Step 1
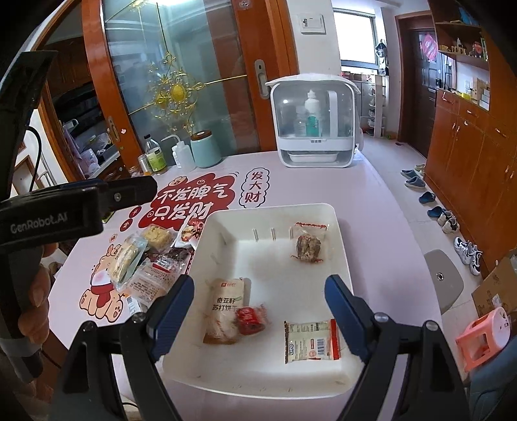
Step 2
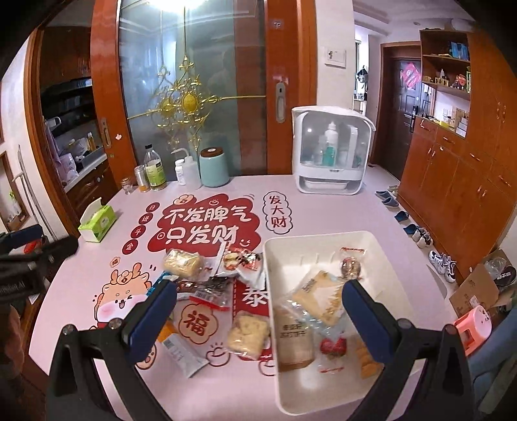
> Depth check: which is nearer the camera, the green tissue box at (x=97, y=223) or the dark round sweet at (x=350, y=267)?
The dark round sweet.
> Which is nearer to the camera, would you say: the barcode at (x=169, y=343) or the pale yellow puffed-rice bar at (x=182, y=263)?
The barcode.
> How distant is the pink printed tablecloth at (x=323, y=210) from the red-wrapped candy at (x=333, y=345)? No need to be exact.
Approx. 416 millimetres.
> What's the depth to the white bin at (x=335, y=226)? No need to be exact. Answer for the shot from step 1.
Approx. 316 millimetres.
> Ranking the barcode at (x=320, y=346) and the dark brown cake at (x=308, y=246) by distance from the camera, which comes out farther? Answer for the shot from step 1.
The dark brown cake.
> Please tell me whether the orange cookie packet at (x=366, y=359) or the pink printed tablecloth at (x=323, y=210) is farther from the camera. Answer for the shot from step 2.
The pink printed tablecloth.
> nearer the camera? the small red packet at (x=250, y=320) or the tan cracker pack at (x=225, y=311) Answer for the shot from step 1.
The small red packet.
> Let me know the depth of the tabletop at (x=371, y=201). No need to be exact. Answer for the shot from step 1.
Approx. 455 millimetres.
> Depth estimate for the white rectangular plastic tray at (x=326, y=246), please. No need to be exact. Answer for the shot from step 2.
Approx. 401 millimetres.
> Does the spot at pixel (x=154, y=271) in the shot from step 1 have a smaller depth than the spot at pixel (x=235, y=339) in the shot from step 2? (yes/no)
No.
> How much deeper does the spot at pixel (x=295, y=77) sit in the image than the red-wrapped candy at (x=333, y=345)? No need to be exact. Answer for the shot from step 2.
Approx. 302 millimetres.
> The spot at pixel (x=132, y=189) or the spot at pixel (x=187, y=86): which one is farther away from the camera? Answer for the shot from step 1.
The spot at pixel (x=187, y=86).
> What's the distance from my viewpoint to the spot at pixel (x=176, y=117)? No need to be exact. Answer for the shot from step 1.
Approx. 718 millimetres.
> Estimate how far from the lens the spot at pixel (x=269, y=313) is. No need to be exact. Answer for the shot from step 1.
Approx. 303 millimetres.
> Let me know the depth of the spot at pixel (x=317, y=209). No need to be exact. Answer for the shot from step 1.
Approx. 356 millimetres.
